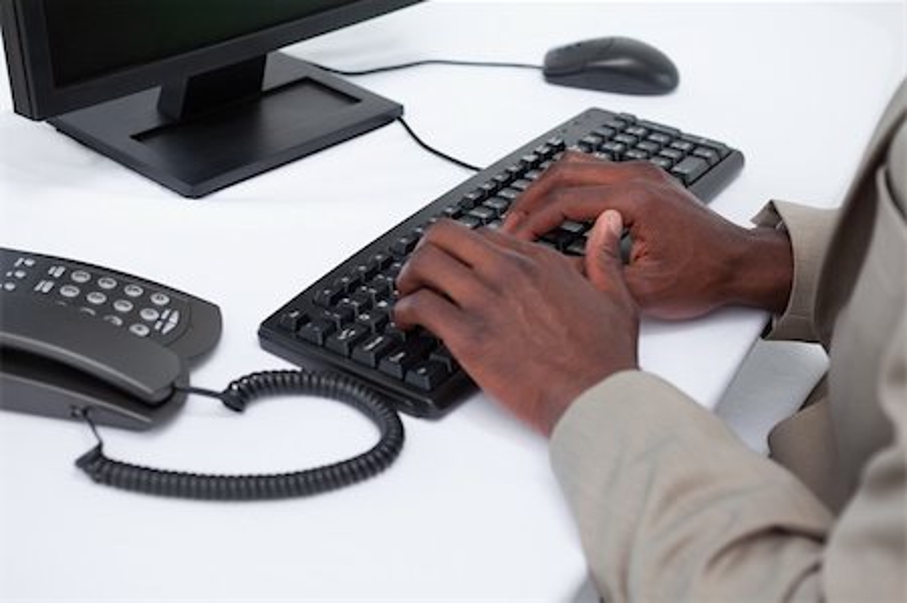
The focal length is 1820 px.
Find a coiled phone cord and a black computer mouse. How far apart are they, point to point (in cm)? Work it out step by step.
Coiled phone cord: pixel (263, 480), depth ~ 106.8 cm
Black computer mouse: pixel (611, 67), depth ~ 161.2 cm
Offset in the image plane ~ 40.1 cm
Depth offset = 161.2 - 106.8 = 54.4 cm
Total distance = sqrt(offset in the image plane**2 + depth offset**2) = sqrt(40.1**2 + 54.4**2) = 67.6 cm
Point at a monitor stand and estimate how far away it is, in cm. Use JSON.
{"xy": [228, 122], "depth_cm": 145.9}
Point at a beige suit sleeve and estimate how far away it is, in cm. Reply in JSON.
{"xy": [805, 265], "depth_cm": 130.8}
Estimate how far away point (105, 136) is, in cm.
140.4
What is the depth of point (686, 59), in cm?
171.3
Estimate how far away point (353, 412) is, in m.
1.14
